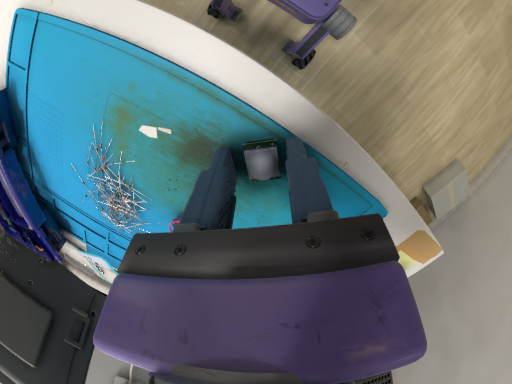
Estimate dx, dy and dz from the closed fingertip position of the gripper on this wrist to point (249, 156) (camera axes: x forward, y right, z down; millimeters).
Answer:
(-6, -8, -1)

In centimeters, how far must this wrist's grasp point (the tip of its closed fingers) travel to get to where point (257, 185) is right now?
2.9

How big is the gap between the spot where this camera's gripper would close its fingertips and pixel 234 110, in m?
0.04

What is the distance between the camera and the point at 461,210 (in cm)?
103.0

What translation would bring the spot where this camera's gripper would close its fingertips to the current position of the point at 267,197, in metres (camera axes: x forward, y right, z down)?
(0.029, 0.007, 0.029)

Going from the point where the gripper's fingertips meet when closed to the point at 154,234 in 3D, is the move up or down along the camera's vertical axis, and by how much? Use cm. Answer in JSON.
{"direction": "down", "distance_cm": 4.0}

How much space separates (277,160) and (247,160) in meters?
0.02

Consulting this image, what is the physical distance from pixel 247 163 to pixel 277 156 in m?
0.02

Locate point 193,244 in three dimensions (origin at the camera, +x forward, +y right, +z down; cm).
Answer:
(6.8, -2.1, 1.8)

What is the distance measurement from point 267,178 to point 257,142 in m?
0.03

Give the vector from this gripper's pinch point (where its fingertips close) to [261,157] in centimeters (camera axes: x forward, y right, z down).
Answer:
(-1.3, 0.1, 0.1)

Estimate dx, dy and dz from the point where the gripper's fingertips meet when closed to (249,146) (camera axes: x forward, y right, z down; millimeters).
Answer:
(-7, -8, -8)

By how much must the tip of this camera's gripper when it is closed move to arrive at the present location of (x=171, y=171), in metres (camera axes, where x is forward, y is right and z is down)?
(0.015, -0.074, 0.007)

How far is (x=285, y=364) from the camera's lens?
3.5 centimetres

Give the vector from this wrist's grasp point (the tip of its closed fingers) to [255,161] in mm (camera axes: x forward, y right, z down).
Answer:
(-12, -3, 4)

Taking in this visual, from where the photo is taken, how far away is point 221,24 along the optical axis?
0.63 m

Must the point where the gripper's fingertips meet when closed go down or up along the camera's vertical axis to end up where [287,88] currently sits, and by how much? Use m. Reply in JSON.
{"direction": "up", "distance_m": 0.044}

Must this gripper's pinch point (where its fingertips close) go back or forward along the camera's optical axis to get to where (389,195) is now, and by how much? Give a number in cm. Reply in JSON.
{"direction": "forward", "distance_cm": 2.7}

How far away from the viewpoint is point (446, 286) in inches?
35.68

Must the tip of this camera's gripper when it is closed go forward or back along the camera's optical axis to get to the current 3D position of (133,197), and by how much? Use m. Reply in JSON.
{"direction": "forward", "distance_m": 0.030}
